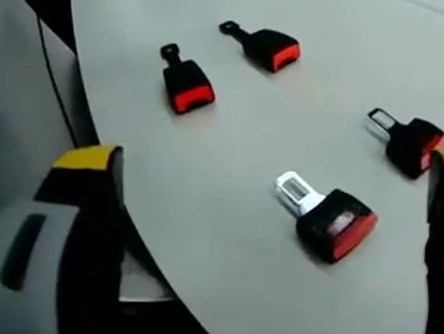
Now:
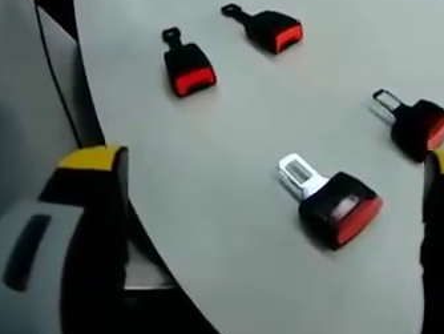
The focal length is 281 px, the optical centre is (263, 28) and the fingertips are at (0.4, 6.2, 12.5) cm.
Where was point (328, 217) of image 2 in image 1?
[324, 232]
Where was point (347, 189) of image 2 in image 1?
[343, 206]
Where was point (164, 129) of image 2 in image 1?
[162, 144]
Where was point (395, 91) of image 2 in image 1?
[390, 110]
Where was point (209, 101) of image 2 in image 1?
[207, 119]
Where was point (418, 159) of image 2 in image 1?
[412, 175]
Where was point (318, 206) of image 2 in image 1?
[314, 222]
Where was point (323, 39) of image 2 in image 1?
[320, 57]
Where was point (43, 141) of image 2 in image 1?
[43, 151]
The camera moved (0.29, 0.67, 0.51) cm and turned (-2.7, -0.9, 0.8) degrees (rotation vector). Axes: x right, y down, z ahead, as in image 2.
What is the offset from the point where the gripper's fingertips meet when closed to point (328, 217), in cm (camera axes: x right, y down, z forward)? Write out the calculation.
Match in image 1: (324, 232)
Lens distortion: too large to triangulate
Depth ≈ 15.4 cm
Right of the camera ≈ 4.3 cm
Down from the camera ≈ 12.7 cm
Offset = (right, down, depth) - fingertips = (4.3, 12.7, 15.4) - (0.4, 6.2, 12.5) = (3.9, 6.5, 2.9) cm
Would closing now pinch that exact spot? no
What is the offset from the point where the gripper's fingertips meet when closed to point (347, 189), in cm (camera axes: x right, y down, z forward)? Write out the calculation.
Match in image 1: (343, 206)
Lens distortion: too large to triangulate
Depth ≈ 16.9 cm
Right of the camera ≈ 5.9 cm
Down from the camera ≈ 11.4 cm
Offset = (right, down, depth) - fingertips = (5.9, 11.4, 16.9) - (0.4, 6.2, 12.5) = (5.5, 5.2, 4.4) cm
Would closing now pinch that exact spot? no
